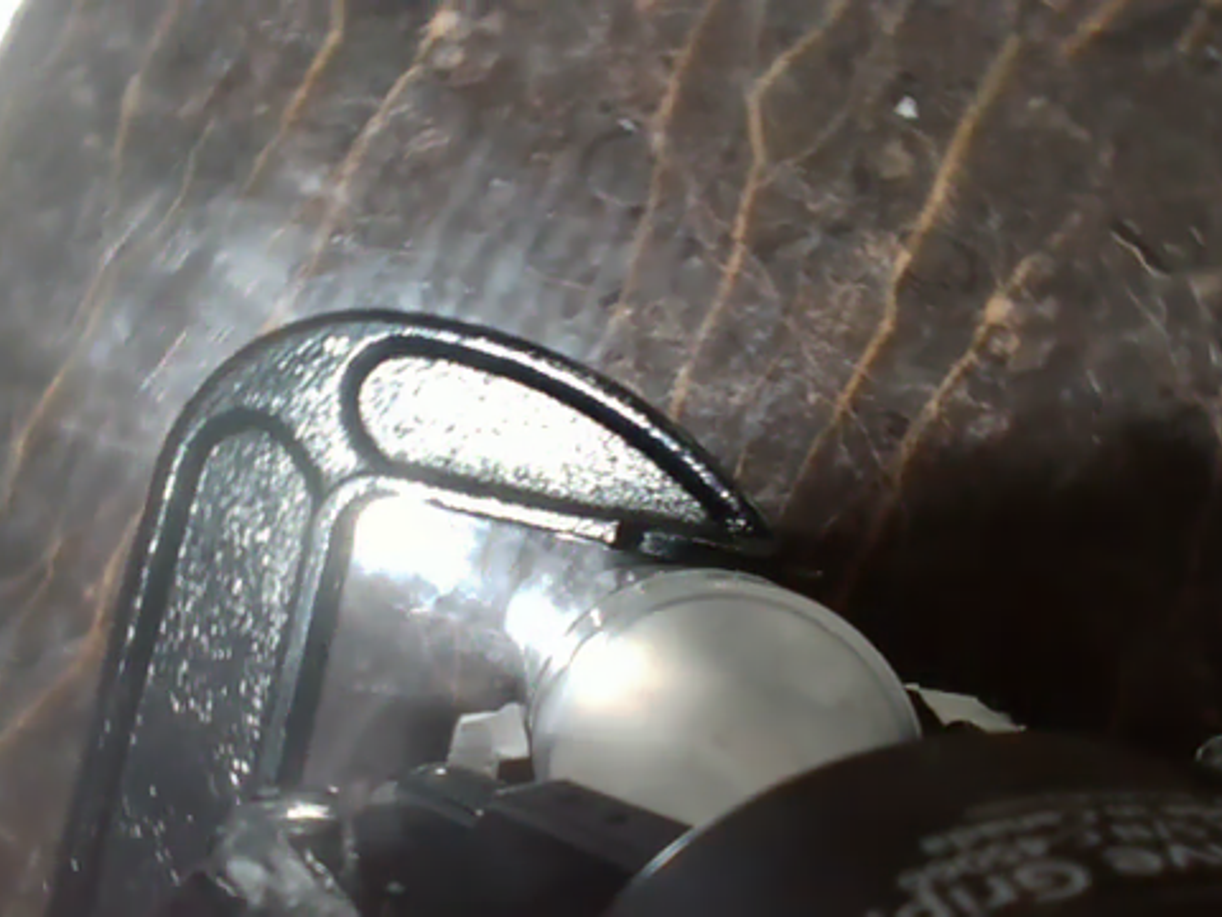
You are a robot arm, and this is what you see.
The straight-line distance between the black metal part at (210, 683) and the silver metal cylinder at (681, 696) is 11.7 cm.
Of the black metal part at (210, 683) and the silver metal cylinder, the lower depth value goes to the silver metal cylinder.
